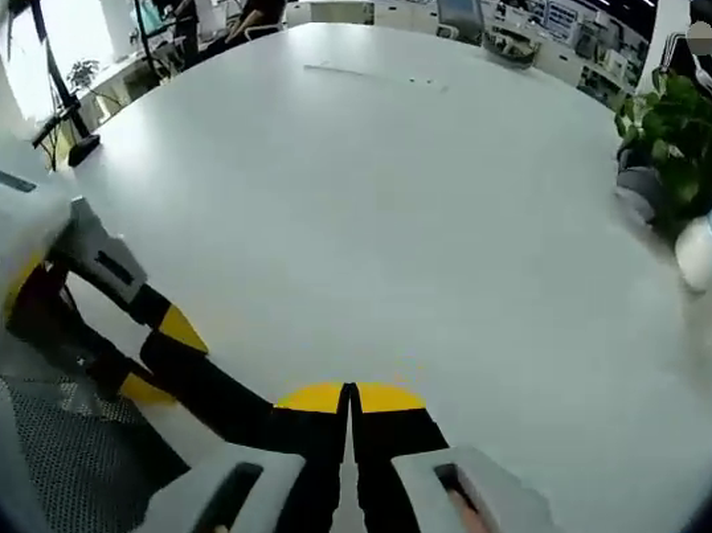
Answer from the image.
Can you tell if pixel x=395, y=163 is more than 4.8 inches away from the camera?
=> Yes
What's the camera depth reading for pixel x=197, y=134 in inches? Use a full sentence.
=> The distance between the lens and pixel x=197, y=134 is 13.4 inches.
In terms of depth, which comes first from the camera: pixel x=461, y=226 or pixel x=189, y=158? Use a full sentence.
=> Looking at pixel x=461, y=226 and pixel x=189, y=158, what sits nearer the lens is pixel x=461, y=226.
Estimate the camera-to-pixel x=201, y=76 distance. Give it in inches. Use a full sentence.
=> Pixel x=201, y=76 is at a depth of 20.6 inches.
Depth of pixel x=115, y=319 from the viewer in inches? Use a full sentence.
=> Seen from the camera, pixel x=115, y=319 lies at a depth of 7.3 inches.
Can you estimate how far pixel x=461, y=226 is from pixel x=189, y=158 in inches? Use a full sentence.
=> A straight line from pixel x=189, y=158 to pixel x=461, y=226 would be 13.5 inches long.
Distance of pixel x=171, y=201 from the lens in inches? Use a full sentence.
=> The estimated depth of pixel x=171, y=201 from the camera is 10.3 inches.
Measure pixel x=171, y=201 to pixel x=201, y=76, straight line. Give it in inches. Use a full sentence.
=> Measured in 3D, the distance from pixel x=171, y=201 to pixel x=201, y=76 is 21.1 inches.
